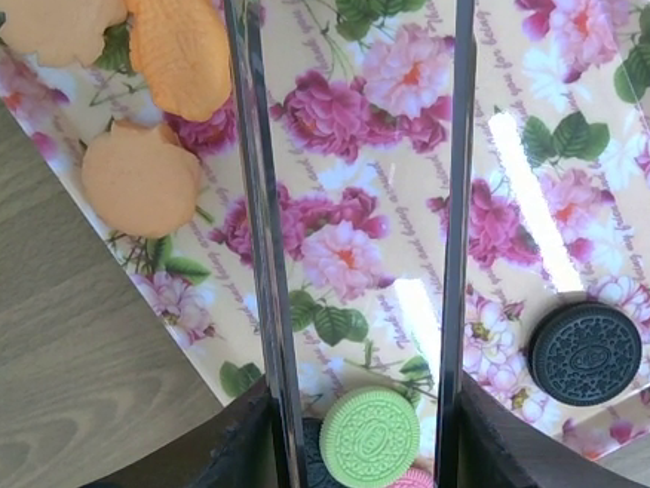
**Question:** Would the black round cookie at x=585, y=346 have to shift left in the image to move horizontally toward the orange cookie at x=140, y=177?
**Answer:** yes

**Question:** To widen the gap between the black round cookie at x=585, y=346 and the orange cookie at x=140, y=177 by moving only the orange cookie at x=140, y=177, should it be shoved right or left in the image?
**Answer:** left

